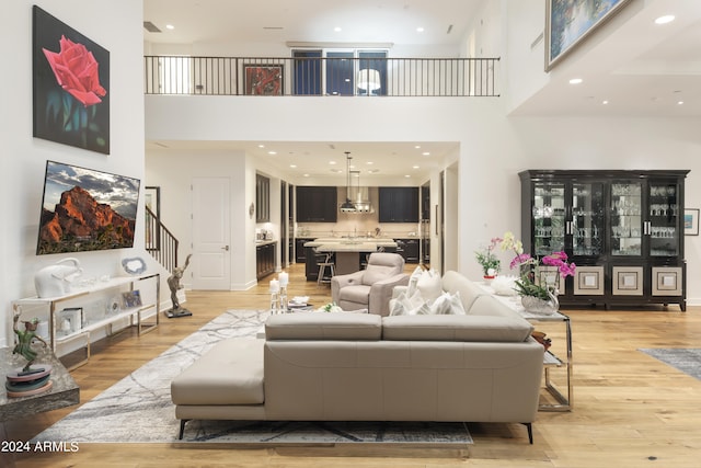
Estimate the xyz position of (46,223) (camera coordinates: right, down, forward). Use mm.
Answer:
(-2818, -102, 3873)

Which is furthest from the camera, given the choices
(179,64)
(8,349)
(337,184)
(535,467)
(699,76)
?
(337,184)

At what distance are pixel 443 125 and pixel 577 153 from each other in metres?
2.29

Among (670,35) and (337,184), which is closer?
(670,35)

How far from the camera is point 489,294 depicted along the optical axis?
3594mm

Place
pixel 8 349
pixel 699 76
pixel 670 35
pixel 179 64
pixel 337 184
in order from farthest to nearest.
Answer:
pixel 337 184
pixel 179 64
pixel 699 76
pixel 670 35
pixel 8 349

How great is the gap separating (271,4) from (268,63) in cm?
201

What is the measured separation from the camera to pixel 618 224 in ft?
22.1

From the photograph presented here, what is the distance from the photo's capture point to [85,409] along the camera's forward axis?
3.14m

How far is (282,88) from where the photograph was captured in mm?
9961

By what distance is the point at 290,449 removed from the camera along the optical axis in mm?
2557

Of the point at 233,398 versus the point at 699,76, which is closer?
the point at 233,398

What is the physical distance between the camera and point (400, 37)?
31.0 ft

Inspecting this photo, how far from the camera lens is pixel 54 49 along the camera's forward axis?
4.05 m

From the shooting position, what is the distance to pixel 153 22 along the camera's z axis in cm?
852

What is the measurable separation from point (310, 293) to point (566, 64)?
559cm

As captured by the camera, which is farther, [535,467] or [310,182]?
[310,182]

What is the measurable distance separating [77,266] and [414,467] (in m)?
3.71

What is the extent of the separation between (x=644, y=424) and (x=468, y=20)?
26.5 ft

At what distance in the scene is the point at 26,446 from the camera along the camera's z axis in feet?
8.54

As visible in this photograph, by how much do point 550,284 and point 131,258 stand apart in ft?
15.8

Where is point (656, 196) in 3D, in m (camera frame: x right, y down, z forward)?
(4.91, -0.60, 6.70)

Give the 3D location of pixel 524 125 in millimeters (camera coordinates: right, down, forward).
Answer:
(2928, -1829, 7047)
